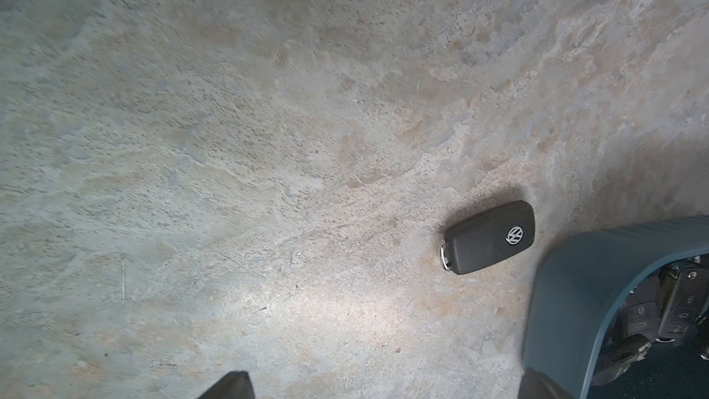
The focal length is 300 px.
Increasing the gripper's distance from the dark teal storage box at x=572, y=295 requires a lateral move to the left.
The gripper backs away from the black car key by moving to the left.
